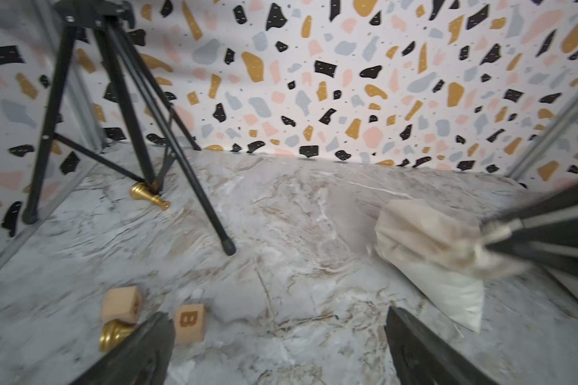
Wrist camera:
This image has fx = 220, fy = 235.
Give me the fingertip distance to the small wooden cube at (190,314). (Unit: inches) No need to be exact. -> Around 8 in.
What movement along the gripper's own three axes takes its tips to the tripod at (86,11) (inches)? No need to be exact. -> Left by 8 in, up by 6 in, forward by 9 in.
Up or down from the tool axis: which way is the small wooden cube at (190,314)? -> Down.
